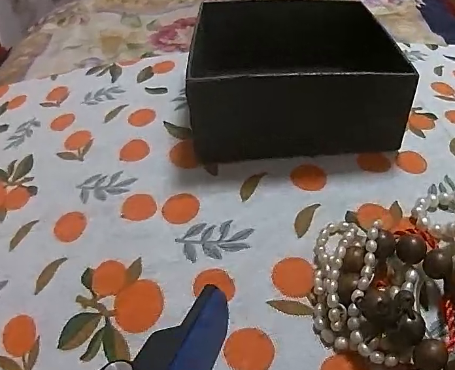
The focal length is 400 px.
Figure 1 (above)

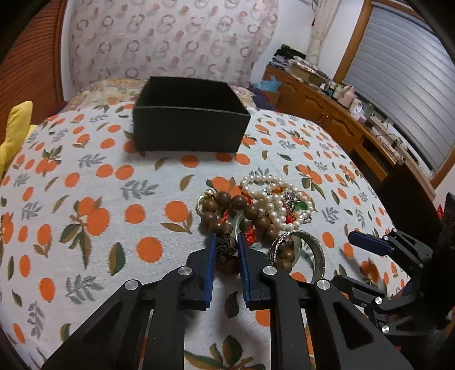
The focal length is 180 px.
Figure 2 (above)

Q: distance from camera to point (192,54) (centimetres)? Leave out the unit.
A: 144.4
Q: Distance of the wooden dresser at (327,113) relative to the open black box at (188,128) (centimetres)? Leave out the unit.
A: 151.5
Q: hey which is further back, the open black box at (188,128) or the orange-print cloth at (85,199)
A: open black box
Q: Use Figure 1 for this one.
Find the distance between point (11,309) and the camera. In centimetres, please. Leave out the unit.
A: 17.9
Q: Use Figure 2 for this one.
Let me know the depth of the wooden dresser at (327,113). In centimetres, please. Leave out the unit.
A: 122.2
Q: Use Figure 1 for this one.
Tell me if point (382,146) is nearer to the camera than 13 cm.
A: no
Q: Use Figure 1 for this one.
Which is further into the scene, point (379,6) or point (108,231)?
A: point (379,6)
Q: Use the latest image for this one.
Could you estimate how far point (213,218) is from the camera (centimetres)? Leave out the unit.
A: 13.9
